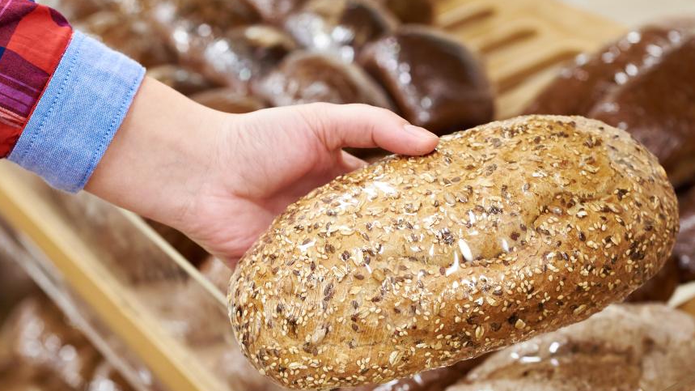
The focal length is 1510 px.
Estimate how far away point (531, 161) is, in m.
0.70
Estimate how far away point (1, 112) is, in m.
0.76
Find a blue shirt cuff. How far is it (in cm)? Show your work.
Pixel: (78, 113)
Opposite edges: (43, 178), (112, 48)
Size in the image = √((112 - 43)² + (178 - 48)²) = 147 px
True size ≈ 7.5 cm
Distance = focal length · true size / size in the image = 1510 · 7.5 / 147 = 77.0 cm
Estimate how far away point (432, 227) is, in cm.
68.1
